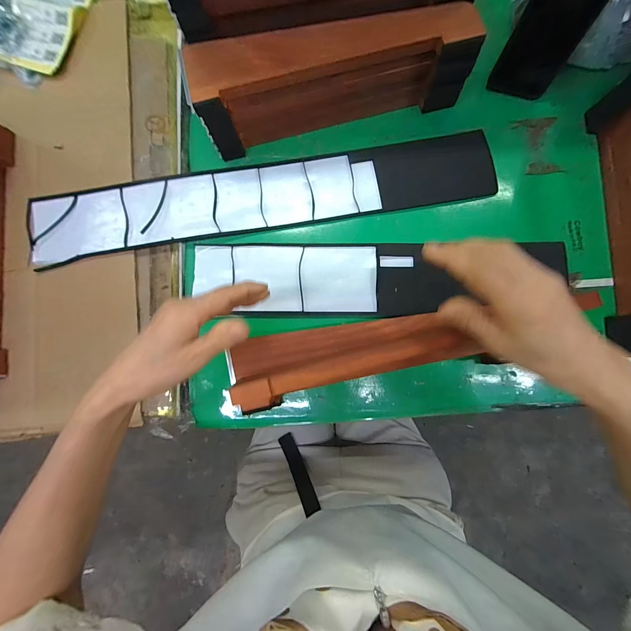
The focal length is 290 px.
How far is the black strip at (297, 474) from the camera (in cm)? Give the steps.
Edges: (285, 433), (314, 514)
Actual size ≈ 13.1 cm
Size in pixels = sqrt((314 - 285)^2 + (514 - 433)^2) = 86 px
Depth = focal length * actual size / size in pixels = 290 * 13.1 / 86 = 44.2 cm
